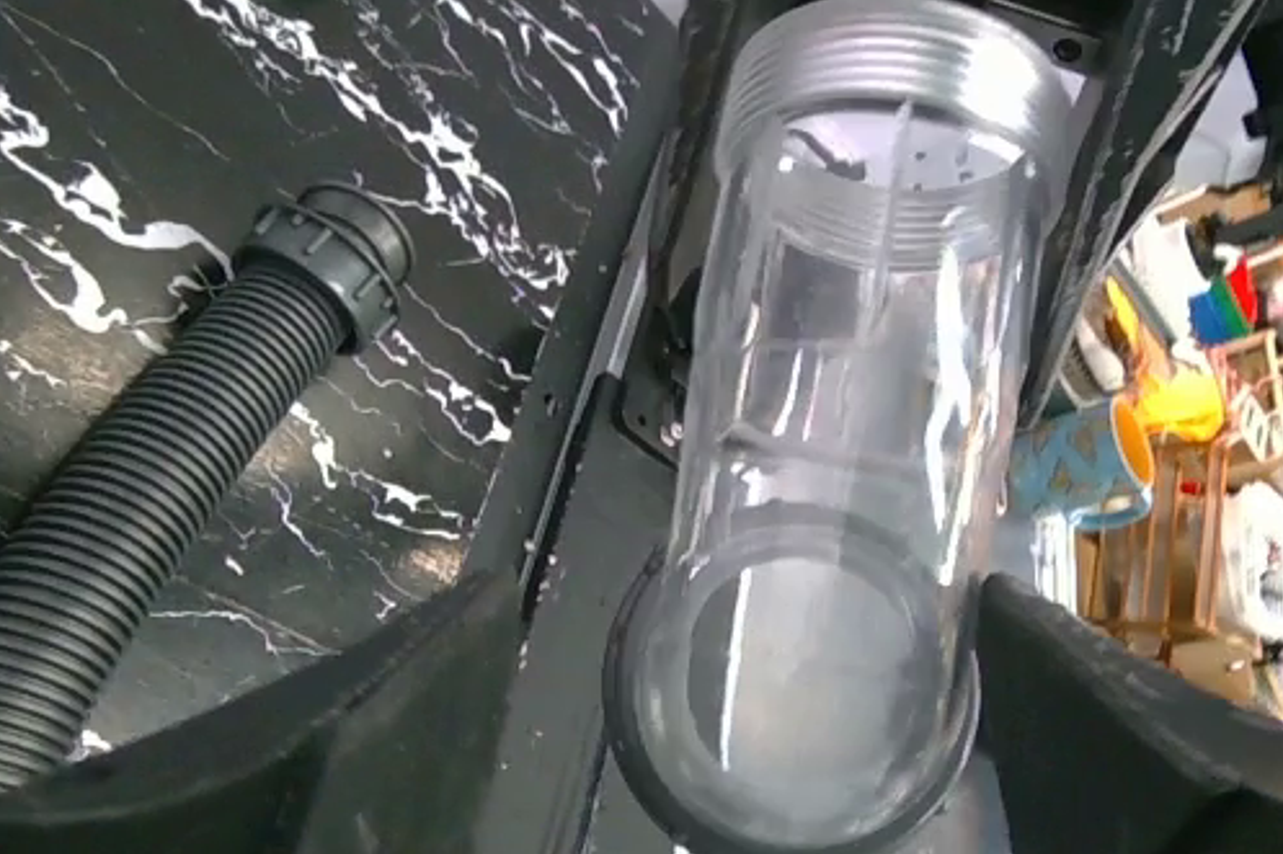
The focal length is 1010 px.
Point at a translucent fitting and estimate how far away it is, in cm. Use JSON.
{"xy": [788, 659], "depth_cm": 13.2}
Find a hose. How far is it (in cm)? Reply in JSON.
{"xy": [19, 669], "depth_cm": 29.3}
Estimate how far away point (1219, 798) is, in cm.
7.4
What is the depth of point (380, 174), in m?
0.493
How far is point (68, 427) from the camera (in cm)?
35.5
